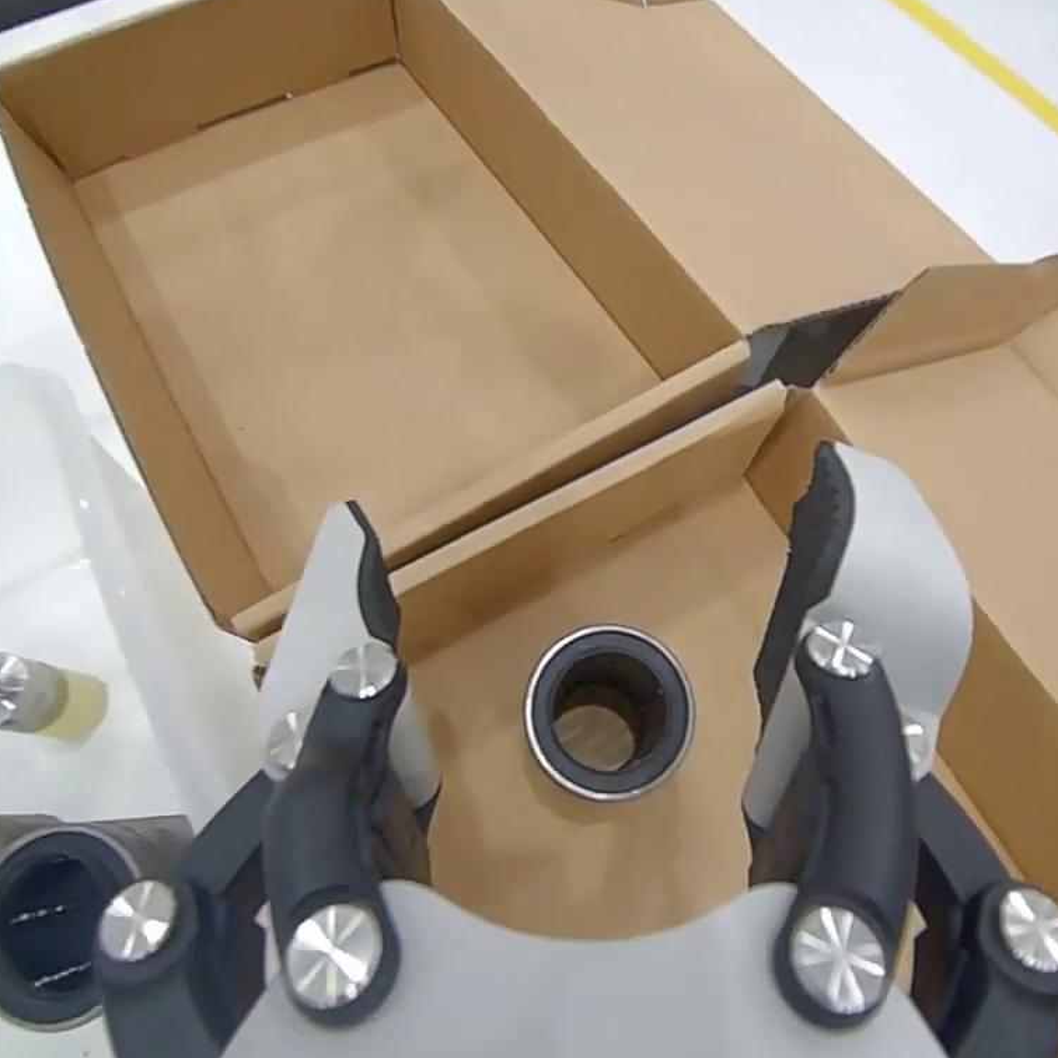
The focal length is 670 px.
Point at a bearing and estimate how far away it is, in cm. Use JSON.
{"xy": [607, 676], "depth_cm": 22.9}
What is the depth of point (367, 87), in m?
0.400
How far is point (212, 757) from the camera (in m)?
0.170
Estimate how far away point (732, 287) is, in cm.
27.8
